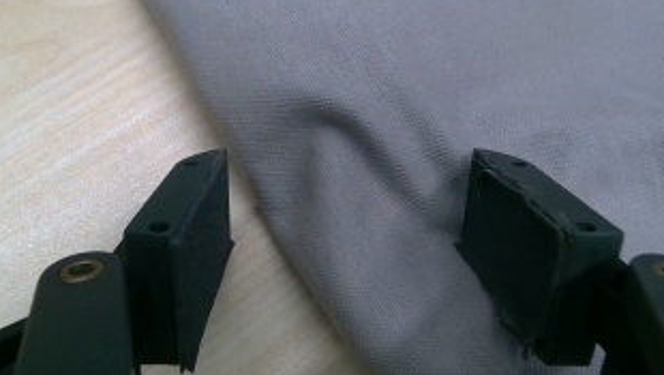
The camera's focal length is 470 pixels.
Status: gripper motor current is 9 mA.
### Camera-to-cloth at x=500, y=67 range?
12.9 cm.

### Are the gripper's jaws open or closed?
The gripper's jaws are open.

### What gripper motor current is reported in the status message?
The reported gripper motor current is 9 mA.

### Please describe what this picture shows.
The picture shows the two dark jaws of a gripper positioned over a grey cloth that lies on a pale wooden surface.

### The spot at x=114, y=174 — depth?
11.2 cm.

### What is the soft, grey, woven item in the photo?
A piece of cloth

